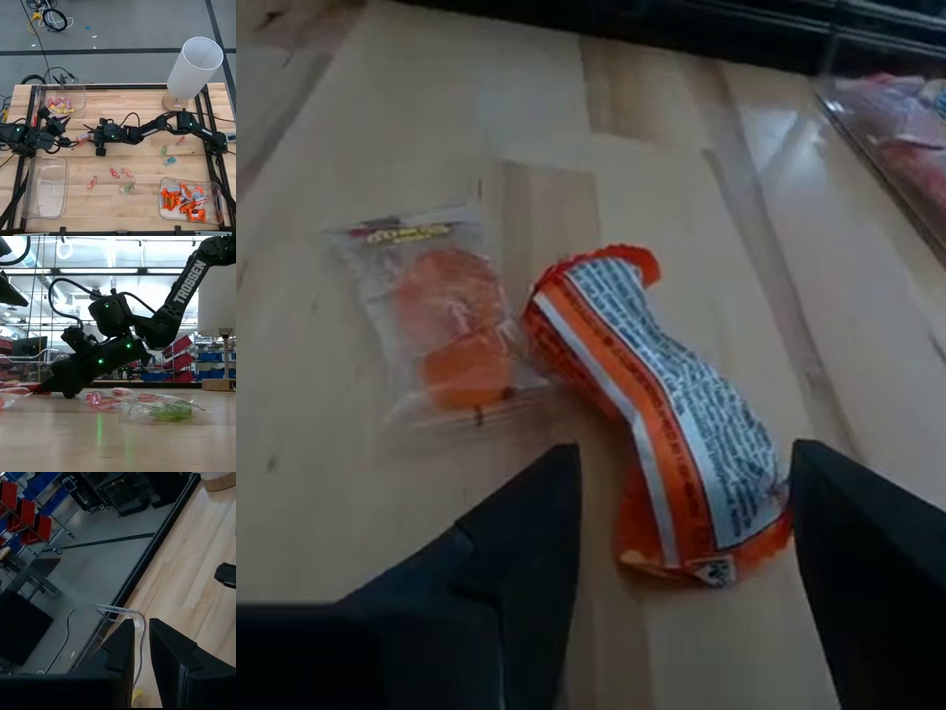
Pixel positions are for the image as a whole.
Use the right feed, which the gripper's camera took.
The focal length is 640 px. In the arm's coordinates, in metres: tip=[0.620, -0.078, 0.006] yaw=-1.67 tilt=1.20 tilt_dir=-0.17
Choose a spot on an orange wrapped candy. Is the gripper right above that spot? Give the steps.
Orange wrapped candy: at (652, 426)
Going straight down, the gripper lands at: (670, 466)
Offset right in the image: about -0.004 m
Offset up in the image: about 0.004 m
Image right, in the arm's axes = (cos(yaw), sin(yaw)) = (cos(-1.67), sin(-1.67)) = (-0.099, -0.995)
Image up, in the arm's axes = (-sin(yaw), cos(yaw)) = (0.995, -0.099)
Move = offset right * image right + offset up * image up = -0.004 * (-0.099, -0.995) + 0.004 * (0.995, -0.099) = (0.004, 0.004) m
Target = tip + move = (0.620, -0.078) + (0.004, 0.004) = (0.624, -0.074) m
Length of the move = sqrt(0.004^2 + 0.004^2) = 0.006 m
Lined up (within 0.02 m)? 0.006 < 0.02, so yes
